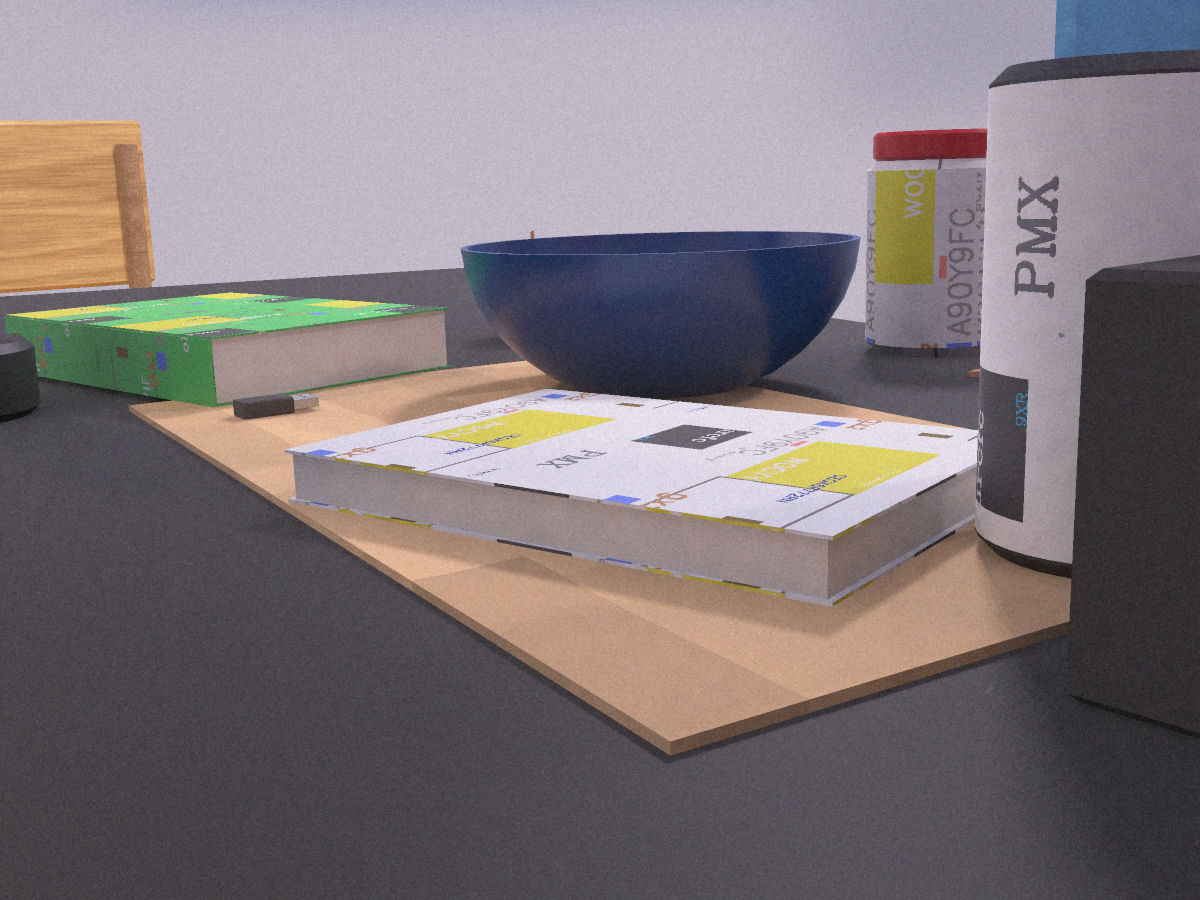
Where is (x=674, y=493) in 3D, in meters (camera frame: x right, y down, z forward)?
(0.020, 0.011, 0.338)

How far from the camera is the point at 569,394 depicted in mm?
495

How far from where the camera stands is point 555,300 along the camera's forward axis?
1.757 ft

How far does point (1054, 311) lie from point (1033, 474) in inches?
1.56

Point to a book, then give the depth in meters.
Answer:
(233, 345), 0.598 meters

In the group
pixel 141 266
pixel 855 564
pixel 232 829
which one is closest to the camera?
pixel 232 829

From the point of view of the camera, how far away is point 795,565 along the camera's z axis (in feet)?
0.996

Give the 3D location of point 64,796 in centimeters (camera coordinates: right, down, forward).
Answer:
(-9.2, 6.0, 22.2)

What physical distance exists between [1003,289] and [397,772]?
185mm

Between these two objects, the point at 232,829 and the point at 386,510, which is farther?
the point at 386,510

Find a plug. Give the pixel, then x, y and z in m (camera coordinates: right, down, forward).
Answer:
(272, 405), at (-0.143, -0.019, 0.563)

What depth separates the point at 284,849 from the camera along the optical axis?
0.203 meters

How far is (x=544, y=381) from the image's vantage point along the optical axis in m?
0.638

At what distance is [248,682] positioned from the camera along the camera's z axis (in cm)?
27.1

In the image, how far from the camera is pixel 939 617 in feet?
0.948

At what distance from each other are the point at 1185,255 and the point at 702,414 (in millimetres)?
188

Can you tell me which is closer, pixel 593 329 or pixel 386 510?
pixel 386 510

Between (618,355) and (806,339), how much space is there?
0.090 metres

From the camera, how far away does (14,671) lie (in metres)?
0.281
